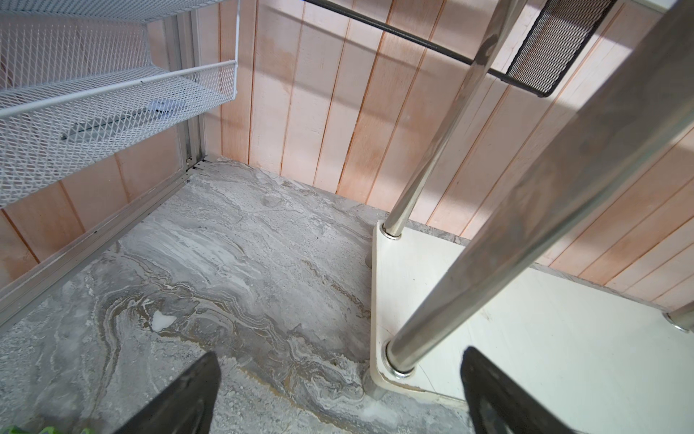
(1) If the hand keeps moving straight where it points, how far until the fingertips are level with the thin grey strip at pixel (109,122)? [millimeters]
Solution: About 157mm along the axis.
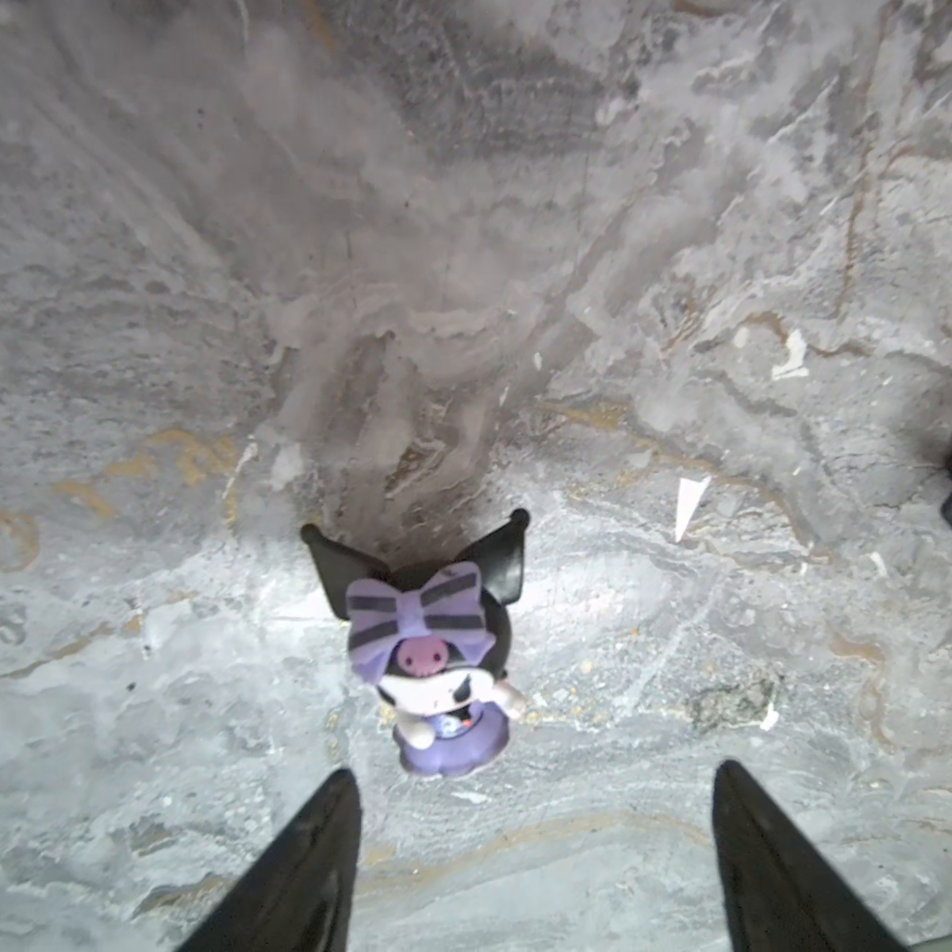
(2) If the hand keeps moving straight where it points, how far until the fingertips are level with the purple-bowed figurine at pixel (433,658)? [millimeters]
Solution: About 24mm along the axis.
